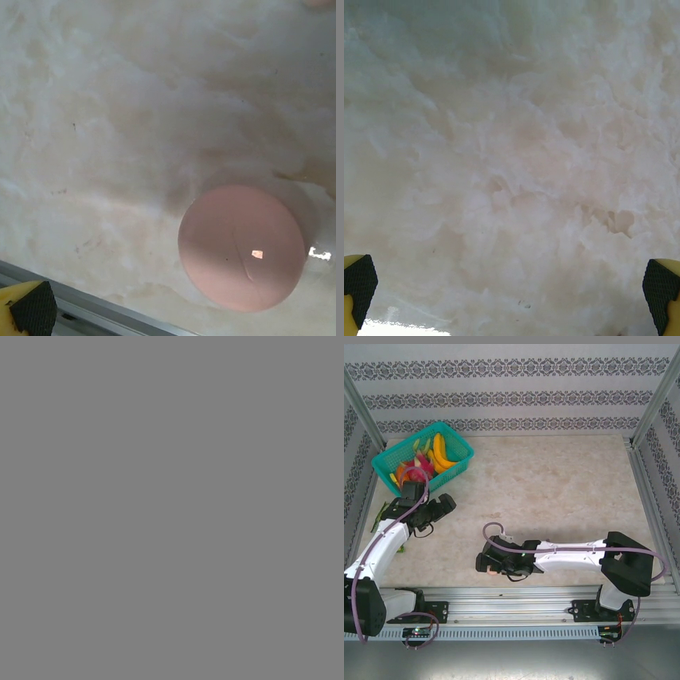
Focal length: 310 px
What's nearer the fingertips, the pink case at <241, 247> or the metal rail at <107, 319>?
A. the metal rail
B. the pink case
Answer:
B
